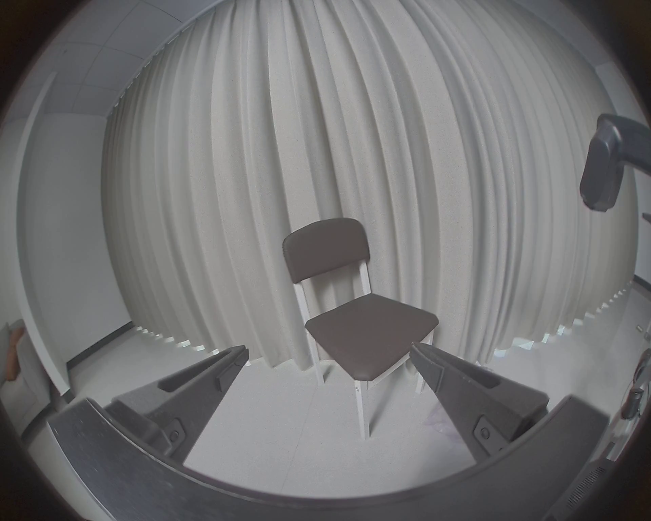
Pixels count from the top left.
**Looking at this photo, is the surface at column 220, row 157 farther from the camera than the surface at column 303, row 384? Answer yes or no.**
no

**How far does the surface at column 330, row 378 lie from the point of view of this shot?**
It's 0.855m away.

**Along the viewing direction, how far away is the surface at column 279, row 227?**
0.757m, roughly.

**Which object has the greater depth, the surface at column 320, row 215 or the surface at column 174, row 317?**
I think the surface at column 174, row 317.

